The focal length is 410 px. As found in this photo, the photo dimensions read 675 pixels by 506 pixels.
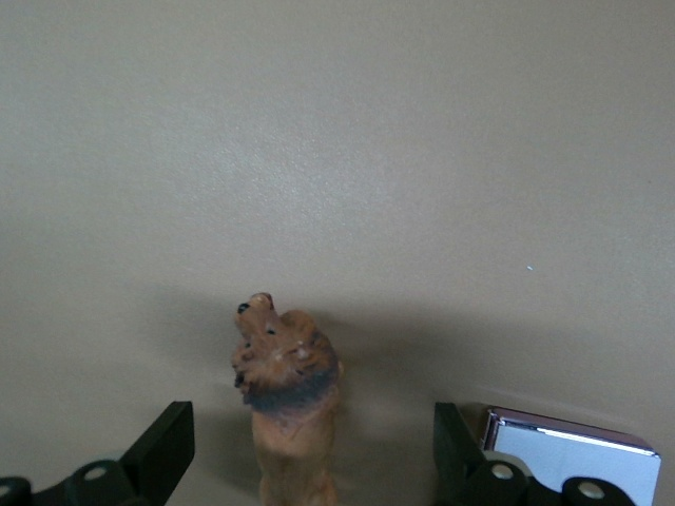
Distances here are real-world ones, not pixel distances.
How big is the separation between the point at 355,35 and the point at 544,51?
0.286ft

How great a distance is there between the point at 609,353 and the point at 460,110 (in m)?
0.13

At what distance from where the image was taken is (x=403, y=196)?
18.9 cm

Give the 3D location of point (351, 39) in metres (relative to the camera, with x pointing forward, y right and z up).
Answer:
(0.188, 0.005, 0.101)

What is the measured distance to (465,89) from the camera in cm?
18.7

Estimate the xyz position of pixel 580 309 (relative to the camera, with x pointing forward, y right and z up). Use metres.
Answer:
(0.189, 0.112, -0.024)

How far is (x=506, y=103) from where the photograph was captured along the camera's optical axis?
7.36 inches

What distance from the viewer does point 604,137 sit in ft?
0.61

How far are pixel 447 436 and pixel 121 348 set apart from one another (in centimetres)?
15.3

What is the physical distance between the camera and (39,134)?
191 mm

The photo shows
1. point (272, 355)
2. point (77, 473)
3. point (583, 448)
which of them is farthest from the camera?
point (583, 448)

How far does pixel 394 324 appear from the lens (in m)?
0.19

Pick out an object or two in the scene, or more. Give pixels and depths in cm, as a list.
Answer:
- lion statue (287,405): 13.8 cm

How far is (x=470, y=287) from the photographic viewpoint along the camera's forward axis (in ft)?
0.62

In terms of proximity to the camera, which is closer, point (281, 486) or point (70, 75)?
point (281, 486)

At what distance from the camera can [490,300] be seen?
0.621 feet

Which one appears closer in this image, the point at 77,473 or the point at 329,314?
the point at 77,473

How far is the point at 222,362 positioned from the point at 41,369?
8.7 centimetres
